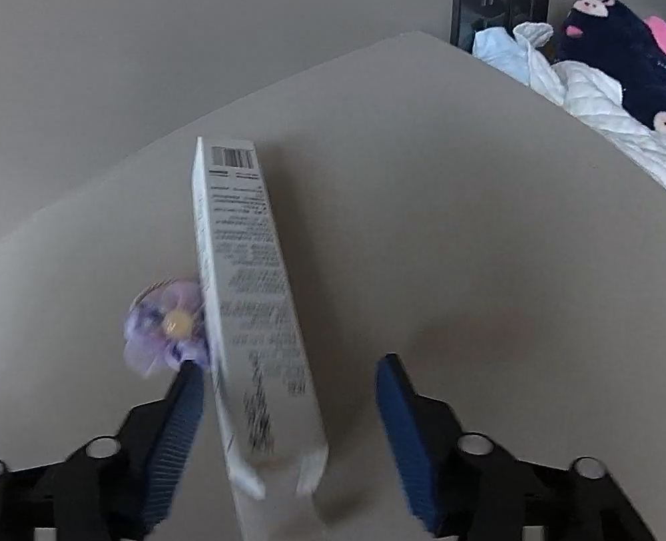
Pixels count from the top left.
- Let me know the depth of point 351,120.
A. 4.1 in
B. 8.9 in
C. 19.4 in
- B.
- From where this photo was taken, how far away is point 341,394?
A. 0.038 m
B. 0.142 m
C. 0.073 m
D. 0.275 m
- B.
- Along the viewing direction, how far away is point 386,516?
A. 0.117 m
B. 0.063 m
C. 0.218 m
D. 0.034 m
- A.
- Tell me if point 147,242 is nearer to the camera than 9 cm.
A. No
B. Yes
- A.
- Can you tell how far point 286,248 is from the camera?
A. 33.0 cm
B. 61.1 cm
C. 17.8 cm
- C.
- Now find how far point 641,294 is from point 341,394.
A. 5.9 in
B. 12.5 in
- A.
